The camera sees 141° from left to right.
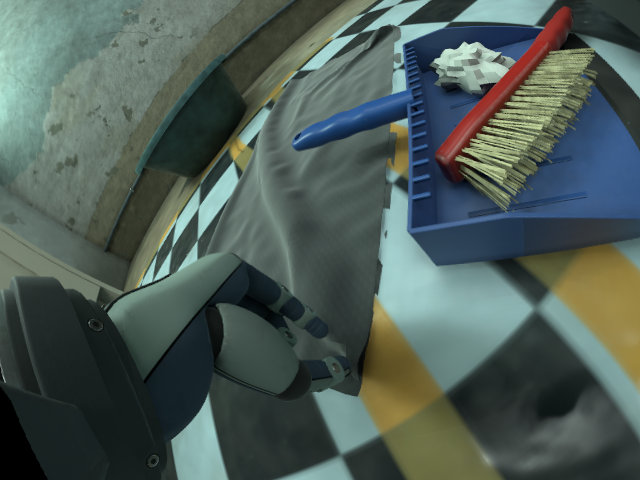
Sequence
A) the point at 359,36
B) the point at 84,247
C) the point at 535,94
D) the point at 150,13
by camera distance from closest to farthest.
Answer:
1. the point at 535,94
2. the point at 359,36
3. the point at 150,13
4. the point at 84,247

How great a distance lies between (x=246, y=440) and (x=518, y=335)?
0.770 feet

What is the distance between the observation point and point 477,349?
11.5 cm

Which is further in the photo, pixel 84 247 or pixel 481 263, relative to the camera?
pixel 84 247

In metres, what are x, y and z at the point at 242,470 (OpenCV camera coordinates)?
(-0.073, 0.217, 0.168)

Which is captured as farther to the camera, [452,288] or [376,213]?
[376,213]

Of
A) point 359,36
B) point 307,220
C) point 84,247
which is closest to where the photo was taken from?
point 307,220

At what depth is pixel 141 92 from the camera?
93.4 centimetres

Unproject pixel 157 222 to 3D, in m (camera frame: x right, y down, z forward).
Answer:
(-0.818, -0.088, 1.129)

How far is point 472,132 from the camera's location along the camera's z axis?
0.446 ft

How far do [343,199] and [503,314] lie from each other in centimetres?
17.1

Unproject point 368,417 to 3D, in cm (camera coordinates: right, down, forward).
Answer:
(3.1, 11.2, 13.5)

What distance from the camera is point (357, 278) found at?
192 millimetres

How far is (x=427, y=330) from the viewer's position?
0.459 ft

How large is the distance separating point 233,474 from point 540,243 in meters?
0.31

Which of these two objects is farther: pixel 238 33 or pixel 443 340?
pixel 238 33

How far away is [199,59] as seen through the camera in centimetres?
96.7

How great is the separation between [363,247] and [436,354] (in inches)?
3.93

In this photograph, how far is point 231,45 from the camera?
98.6 centimetres

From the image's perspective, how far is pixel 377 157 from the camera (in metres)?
0.24

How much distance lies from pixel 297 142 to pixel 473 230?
0.18 m

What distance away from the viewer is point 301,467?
140mm

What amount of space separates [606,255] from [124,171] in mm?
1654
